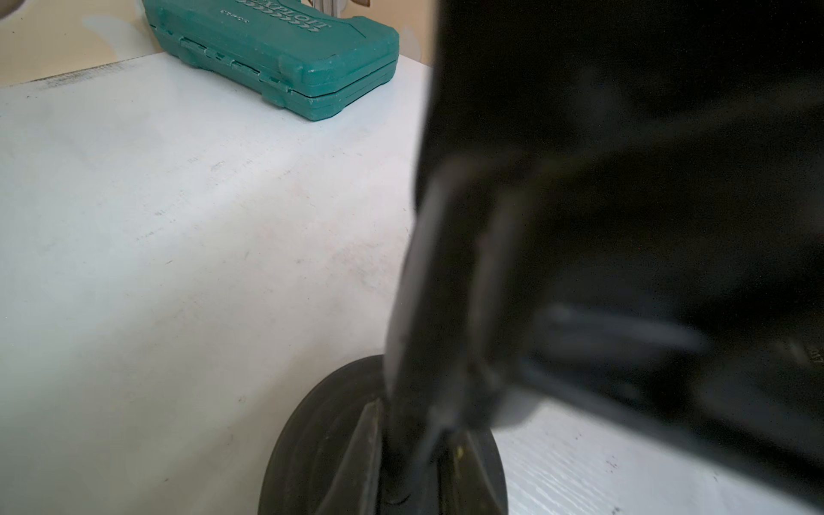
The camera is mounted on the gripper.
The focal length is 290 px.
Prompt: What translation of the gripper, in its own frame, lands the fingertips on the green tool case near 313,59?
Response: 9.6 centimeters to the left, 12.3 centimeters up, 27.2 centimeters forward.

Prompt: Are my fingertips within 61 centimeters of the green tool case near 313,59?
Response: Yes.

